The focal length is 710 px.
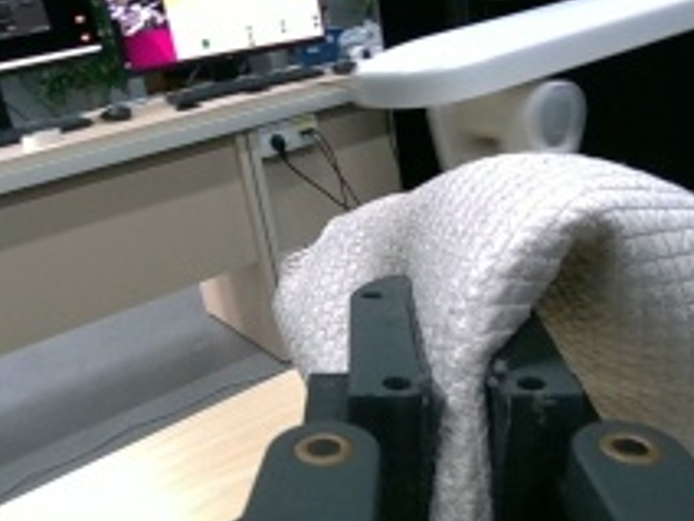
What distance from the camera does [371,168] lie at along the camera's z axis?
2073mm

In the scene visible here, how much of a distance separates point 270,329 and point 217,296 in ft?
1.232

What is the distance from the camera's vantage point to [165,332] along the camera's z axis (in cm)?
247.2

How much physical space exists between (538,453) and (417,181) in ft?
5.766

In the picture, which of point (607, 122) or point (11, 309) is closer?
point (607, 122)

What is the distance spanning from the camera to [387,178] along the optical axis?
210.9cm

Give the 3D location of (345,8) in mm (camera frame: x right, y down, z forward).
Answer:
(-4, -2010, 5750)

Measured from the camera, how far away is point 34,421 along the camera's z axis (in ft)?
6.699

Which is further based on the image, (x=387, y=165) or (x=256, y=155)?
(x=387, y=165)

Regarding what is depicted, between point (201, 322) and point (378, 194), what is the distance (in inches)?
32.39

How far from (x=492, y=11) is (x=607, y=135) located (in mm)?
381

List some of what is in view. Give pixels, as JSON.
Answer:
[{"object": "knitted cloth", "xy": [597, 286]}]

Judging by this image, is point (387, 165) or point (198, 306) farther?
point (198, 306)

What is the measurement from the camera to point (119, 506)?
0.525m

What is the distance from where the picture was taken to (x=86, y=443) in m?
1.884

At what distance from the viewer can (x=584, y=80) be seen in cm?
152.6

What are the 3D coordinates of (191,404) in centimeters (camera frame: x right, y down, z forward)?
(-43.0, 40.2, 198.5)

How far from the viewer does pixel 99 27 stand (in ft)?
6.616
